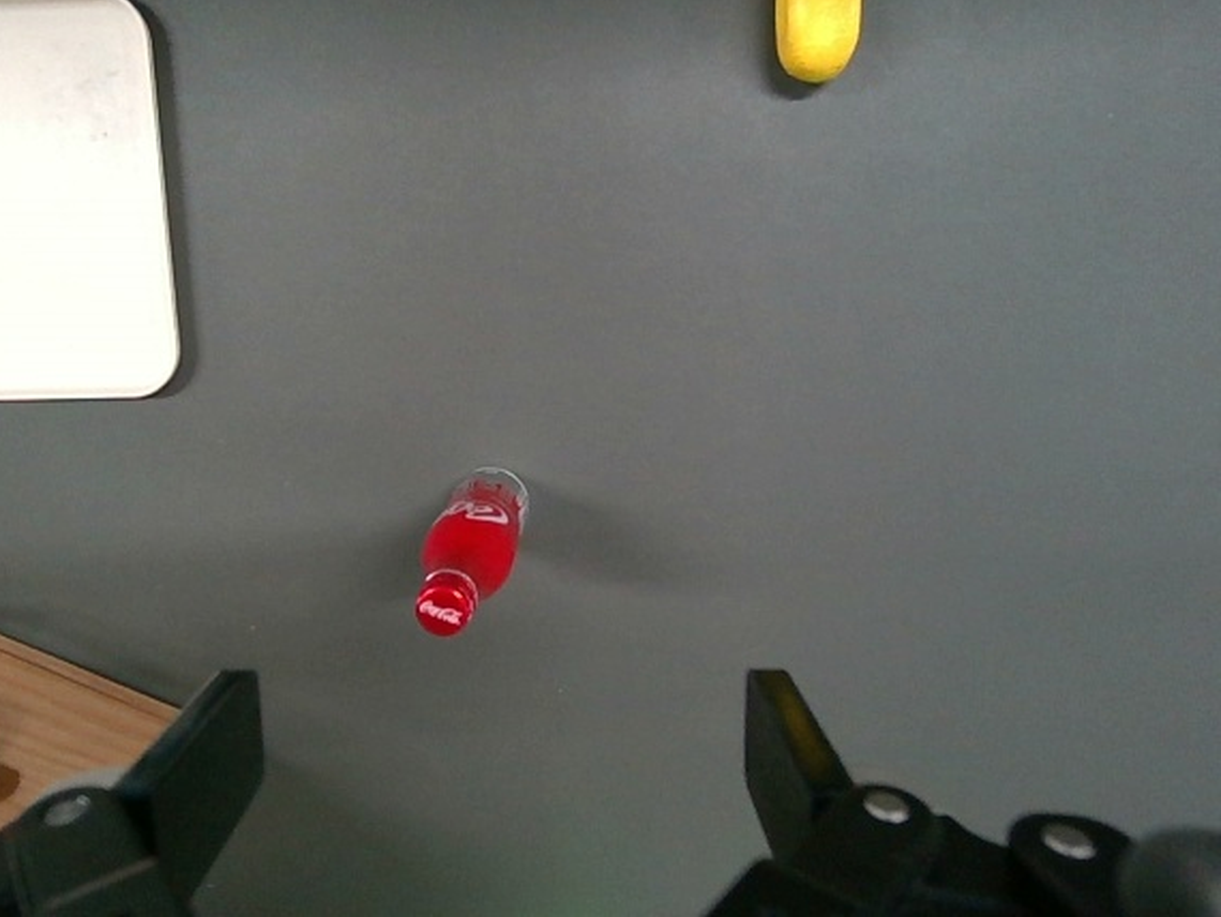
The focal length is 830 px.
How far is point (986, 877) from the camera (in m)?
0.091
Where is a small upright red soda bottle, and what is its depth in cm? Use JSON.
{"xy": [465, 555], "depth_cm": 44.4}
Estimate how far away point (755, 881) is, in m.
0.076
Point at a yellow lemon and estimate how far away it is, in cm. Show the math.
Location: (819, 1)
Opposite edges: (774, 5), (862, 5)
Size in the image = 862 - 774 = 88 px
Actual size: about 5.1 cm
Distance = focal length * actual size / size in the image = 830 * 5.1 / 88 = 48.1 cm
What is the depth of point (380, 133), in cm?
54.7
